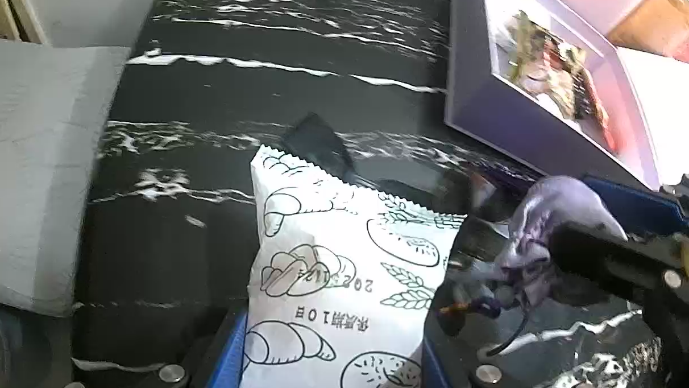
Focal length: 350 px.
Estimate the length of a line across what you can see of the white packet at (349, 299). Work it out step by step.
Real span ≈ 5.7 cm
Endpoints: (247, 286), (428, 310)
Span in pixels = sqrt((428 - 247)^2 + (310 - 286)^2) = 183 px
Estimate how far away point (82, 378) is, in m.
0.128
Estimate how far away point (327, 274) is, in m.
0.098
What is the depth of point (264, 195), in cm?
11.9
